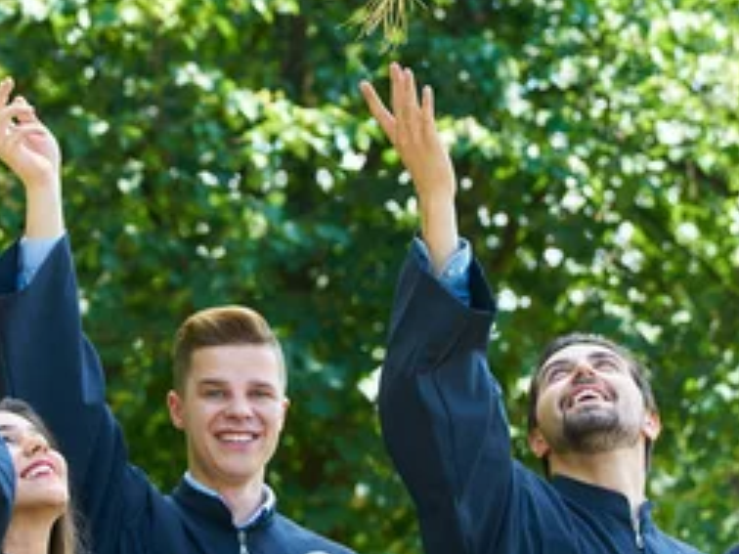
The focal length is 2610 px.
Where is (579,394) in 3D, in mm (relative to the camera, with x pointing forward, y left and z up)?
(5022, -403, -225)

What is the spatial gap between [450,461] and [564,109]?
4.84 meters

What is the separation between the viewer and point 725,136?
363 inches

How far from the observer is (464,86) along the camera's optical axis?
947 centimetres

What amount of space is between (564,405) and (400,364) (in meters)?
0.53

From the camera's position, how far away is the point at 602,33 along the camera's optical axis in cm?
966

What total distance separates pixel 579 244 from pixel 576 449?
481 cm

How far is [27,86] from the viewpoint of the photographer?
9601 mm

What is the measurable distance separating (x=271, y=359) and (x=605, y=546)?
28.8 inches

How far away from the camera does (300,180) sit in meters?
9.84

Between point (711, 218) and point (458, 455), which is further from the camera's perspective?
point (711, 218)

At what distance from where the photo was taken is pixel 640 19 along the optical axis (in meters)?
9.53

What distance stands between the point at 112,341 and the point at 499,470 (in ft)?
15.1

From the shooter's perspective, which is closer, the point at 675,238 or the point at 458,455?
the point at 458,455

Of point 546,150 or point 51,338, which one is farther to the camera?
point 546,150

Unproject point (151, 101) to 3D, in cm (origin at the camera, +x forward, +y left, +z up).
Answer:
(927, 78, 63)

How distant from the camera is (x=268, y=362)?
4996 millimetres

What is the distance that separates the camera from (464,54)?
9.19 meters

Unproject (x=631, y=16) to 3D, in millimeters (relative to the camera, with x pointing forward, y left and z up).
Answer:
(9589, -961, 956)

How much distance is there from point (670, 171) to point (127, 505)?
204 inches

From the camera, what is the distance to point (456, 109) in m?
9.39
